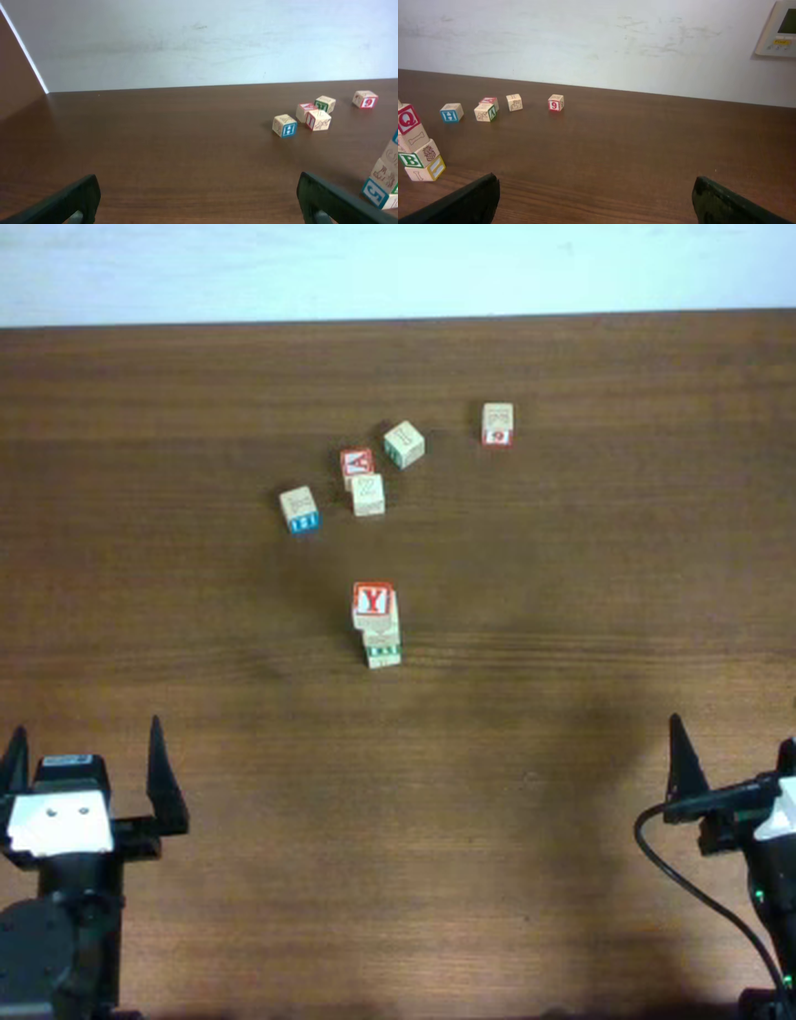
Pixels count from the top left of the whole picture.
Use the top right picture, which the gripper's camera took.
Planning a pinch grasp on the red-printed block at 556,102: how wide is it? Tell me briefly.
For the red-printed block at 556,102, the width is 3.9 cm.
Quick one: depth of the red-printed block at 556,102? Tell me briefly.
Relative to the camera, the red-printed block at 556,102 sits at a depth of 48.7 cm.
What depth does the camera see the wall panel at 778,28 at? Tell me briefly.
From where the picture was taken, the wall panel at 778,28 is about 48.0 cm away.
